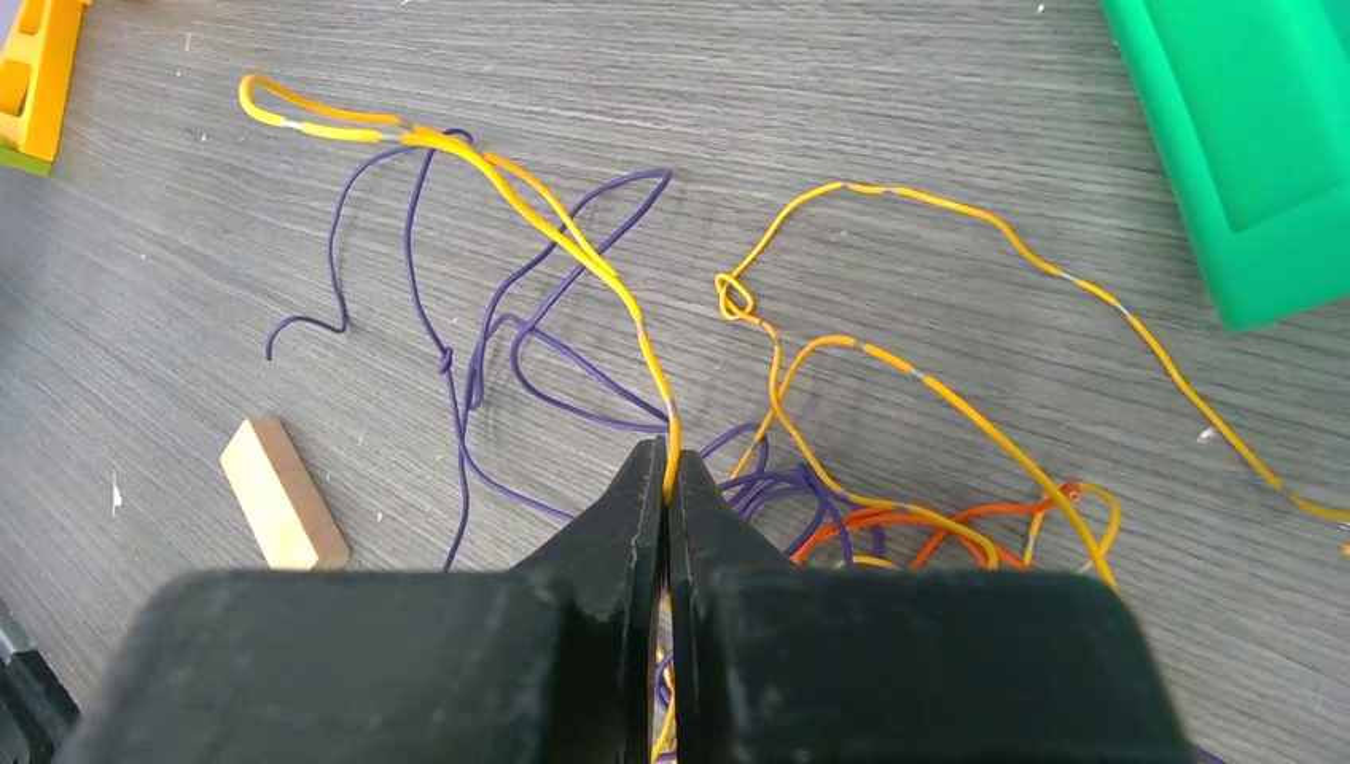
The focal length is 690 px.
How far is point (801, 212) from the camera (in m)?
0.191
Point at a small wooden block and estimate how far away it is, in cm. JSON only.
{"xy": [296, 534], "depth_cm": 25.4}
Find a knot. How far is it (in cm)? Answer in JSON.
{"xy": [733, 311], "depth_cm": 19.5}
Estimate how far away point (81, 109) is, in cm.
42.5
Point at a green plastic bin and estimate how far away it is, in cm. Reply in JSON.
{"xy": [1234, 62], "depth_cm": 11.5}
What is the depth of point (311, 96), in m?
0.310
